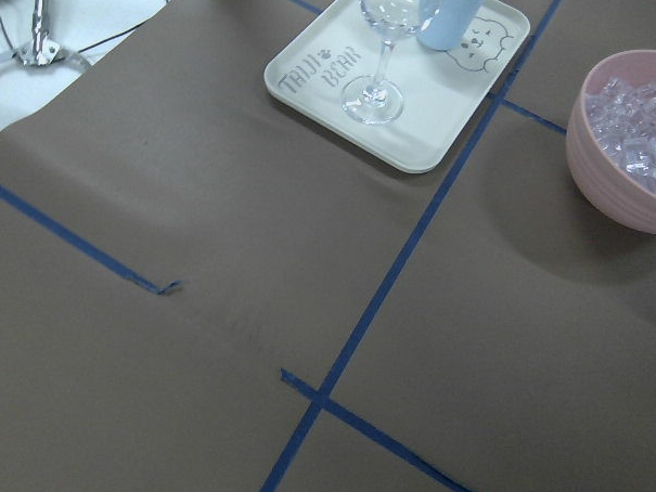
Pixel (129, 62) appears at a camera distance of 566 millimeters.
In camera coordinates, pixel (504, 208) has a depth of 523 millimeters.
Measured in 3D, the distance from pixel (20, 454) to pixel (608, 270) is 542 millimeters.
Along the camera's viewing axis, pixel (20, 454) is 377 millimeters out.
